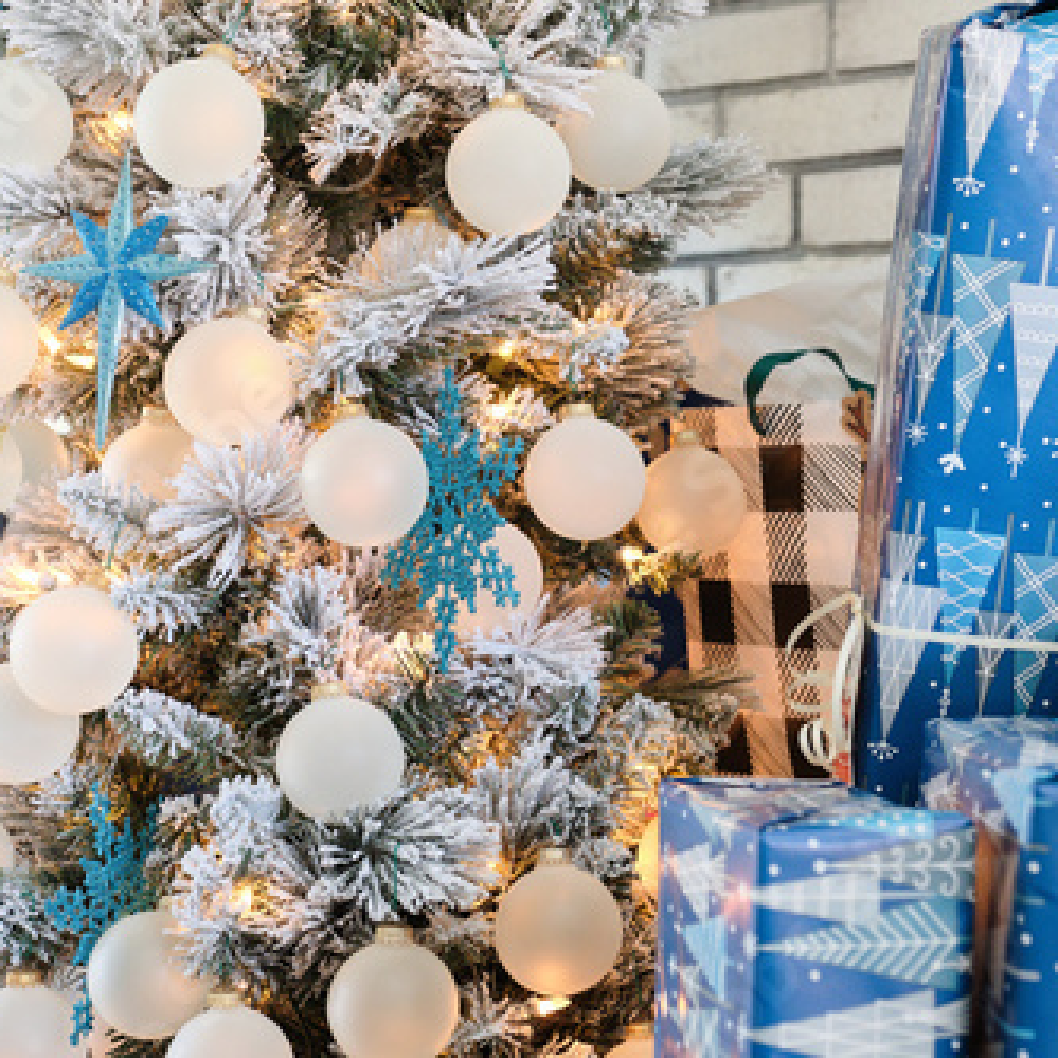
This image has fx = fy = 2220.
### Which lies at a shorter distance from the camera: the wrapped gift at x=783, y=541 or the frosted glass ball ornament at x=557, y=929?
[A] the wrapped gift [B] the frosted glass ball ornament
B

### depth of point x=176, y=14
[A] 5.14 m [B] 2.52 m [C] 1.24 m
C

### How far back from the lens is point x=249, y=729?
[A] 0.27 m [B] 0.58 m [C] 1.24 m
C

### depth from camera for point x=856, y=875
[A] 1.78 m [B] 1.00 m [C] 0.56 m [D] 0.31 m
B

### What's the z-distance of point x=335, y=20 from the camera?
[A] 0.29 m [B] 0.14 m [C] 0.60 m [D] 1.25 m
D

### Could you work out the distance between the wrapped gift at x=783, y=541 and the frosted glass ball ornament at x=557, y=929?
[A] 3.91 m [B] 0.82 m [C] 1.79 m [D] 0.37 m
D

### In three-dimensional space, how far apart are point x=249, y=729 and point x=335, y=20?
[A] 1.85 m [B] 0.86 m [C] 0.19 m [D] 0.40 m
D

